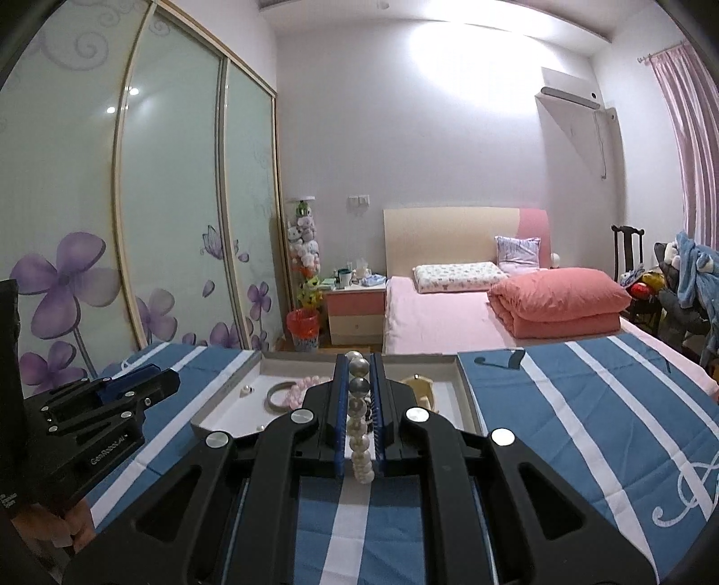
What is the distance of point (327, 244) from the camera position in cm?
232.9

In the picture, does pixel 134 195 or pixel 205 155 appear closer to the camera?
pixel 134 195

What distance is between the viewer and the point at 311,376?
0.42 meters

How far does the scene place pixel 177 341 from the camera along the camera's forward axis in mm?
1081

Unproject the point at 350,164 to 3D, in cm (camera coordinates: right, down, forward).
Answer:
(-7.5, -106.7, 214.7)

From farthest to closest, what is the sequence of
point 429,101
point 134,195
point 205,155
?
point 429,101
point 205,155
point 134,195

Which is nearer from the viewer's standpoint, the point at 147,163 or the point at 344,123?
the point at 147,163

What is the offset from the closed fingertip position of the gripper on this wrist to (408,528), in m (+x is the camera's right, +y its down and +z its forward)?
(0.040, 0.162, 0.038)

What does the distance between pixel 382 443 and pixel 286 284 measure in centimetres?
241.0

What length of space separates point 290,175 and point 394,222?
3.249ft

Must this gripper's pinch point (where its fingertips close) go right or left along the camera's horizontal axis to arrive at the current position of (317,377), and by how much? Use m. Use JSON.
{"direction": "left", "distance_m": 0.063}

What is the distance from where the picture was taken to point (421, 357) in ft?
1.34

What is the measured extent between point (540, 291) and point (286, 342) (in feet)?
6.30

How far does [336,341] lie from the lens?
7.130 ft

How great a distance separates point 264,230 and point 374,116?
132.0cm

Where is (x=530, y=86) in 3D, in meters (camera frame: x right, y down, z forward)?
(1.631, -1.965, 1.710)

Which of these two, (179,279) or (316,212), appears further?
(316,212)

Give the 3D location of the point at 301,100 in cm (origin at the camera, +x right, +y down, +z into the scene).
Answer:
(-51.9, -172.5, 203.4)

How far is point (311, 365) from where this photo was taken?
1.421 ft

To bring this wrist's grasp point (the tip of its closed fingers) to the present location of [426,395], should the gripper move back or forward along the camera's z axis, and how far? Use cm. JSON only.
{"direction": "forward", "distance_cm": 19.6}

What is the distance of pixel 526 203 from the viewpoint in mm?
2026

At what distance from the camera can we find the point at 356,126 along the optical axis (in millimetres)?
2057

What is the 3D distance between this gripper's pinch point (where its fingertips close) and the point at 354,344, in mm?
2052

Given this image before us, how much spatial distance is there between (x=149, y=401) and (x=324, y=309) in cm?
212.1

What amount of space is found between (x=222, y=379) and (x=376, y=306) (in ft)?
5.46

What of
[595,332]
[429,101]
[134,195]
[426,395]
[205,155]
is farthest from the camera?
[429,101]

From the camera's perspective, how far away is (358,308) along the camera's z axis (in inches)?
81.76
